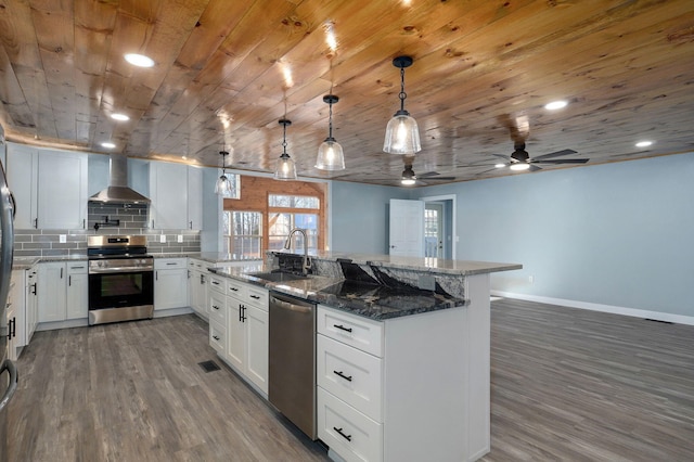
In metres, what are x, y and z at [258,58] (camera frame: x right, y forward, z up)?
(-0.54, 2.21, 1.05)

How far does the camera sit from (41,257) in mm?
4586

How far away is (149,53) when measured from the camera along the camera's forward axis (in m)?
2.16

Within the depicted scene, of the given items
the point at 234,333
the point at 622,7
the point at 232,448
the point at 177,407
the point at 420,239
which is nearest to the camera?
the point at 622,7

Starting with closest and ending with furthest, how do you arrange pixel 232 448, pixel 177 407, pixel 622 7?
pixel 622 7 < pixel 232 448 < pixel 177 407

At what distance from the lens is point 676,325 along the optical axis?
4.82m

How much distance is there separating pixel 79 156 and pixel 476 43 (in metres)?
5.08

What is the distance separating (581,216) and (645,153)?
1.26 meters

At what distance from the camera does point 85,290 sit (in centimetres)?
471

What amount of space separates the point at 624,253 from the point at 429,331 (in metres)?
5.21

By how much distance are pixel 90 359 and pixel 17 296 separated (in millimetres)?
906

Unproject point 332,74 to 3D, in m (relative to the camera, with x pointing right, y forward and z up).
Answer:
(-0.10, 2.43, 1.05)

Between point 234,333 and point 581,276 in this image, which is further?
point 581,276

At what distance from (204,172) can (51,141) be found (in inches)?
77.2

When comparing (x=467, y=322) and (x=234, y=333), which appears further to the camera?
(x=234, y=333)

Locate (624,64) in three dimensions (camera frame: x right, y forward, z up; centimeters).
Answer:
(175, 229, 105)

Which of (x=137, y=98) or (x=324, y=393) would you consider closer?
(x=324, y=393)

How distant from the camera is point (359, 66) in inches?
91.4

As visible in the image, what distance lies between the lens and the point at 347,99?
2918 mm

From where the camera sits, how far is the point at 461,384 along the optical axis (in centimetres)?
201

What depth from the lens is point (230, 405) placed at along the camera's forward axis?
267 cm

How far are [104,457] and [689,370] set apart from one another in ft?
15.3

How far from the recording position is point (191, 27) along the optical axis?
1892 millimetres
